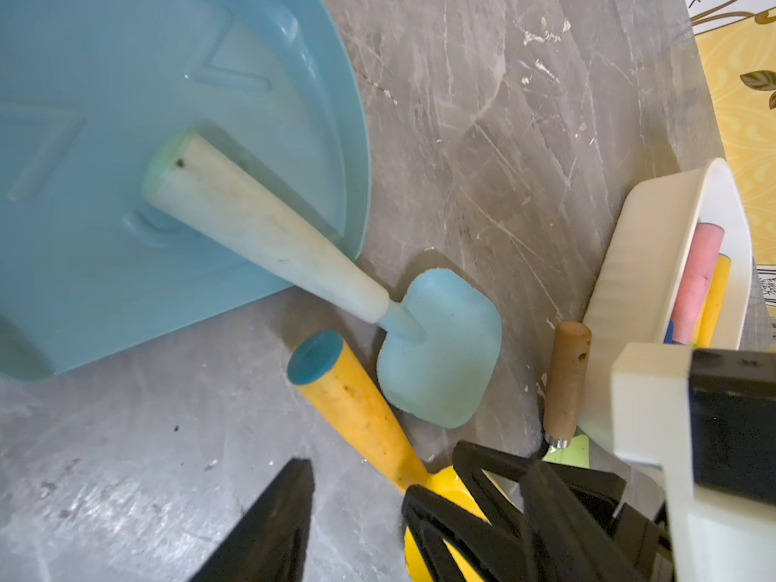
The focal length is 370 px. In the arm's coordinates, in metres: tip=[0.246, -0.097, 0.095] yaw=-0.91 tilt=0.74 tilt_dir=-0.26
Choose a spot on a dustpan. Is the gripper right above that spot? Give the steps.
Dustpan: at (47, 122)
Going straight down, the gripper lands at: (314, 402)
Error right in the picture ≈ -0.074 m
Error up in the picture ≈ 0.092 m
Picture right, in the arm's axes = (cos(yaw), sin(yaw)) = (cos(-0.91), sin(-0.91)) = (0.614, -0.790)
Picture up, in the arm's axes = (-sin(yaw), cos(yaw)) = (0.790, 0.614)
Move = error right × picture right + error up × picture up = -0.074 × (0.614, -0.790) + 0.092 × (0.790, 0.614) = (0.027, 0.115) m
Target = tip + move = (0.246, -0.097) + (0.027, 0.115) = (0.273, 0.018) m
Distance to move = √(0.027² + 0.115²) = 0.118 m
Lined up (within 0.02 m)? 0.118 ≥ 0.02, so no
